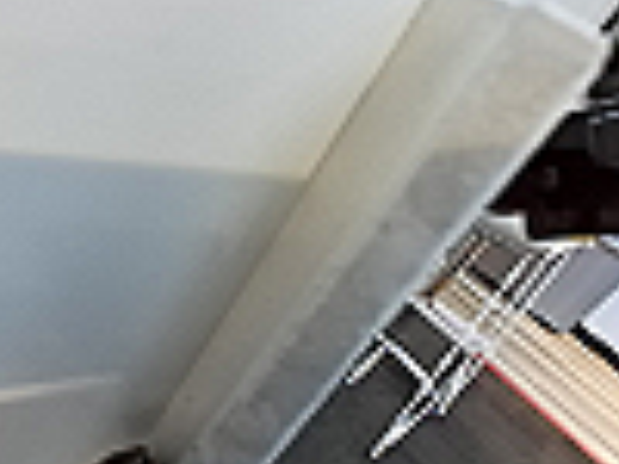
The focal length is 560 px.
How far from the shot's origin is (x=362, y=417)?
1876 millimetres

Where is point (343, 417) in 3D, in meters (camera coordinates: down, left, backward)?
(0.601, -0.106, -1.822)

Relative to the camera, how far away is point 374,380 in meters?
2.109

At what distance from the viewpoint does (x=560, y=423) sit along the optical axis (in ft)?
8.532

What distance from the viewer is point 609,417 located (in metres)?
2.945

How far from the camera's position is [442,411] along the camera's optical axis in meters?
2.178

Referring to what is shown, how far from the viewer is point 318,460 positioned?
1.597 meters

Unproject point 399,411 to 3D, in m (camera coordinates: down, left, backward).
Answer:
(0.629, -0.307, -2.002)

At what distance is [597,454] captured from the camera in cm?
253.8

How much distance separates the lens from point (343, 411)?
1846 millimetres

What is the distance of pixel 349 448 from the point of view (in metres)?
1.709
